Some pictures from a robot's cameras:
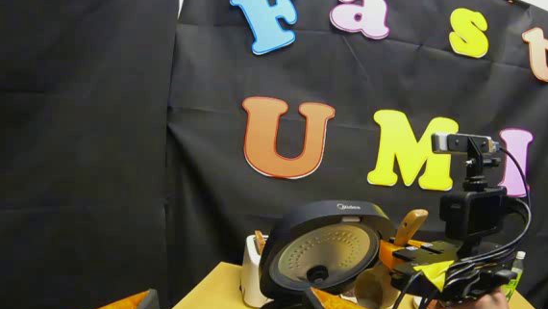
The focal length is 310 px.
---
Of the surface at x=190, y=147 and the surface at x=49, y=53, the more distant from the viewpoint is the surface at x=190, y=147.
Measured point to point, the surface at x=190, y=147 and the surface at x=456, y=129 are 98.2 cm apart.
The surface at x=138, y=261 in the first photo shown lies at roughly 96.4 cm from the camera.
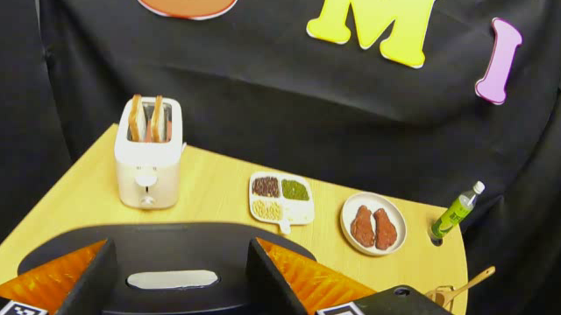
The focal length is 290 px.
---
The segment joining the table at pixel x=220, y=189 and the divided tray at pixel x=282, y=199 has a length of 14.6 cm.
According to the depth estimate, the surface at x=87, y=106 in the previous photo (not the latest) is 76.0 cm from the camera.
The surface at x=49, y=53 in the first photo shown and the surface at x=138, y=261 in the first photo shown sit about 83.7 cm from each other.
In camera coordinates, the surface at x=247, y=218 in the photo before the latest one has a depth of 107.9 cm.
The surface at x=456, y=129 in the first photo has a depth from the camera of 99.0 cm.
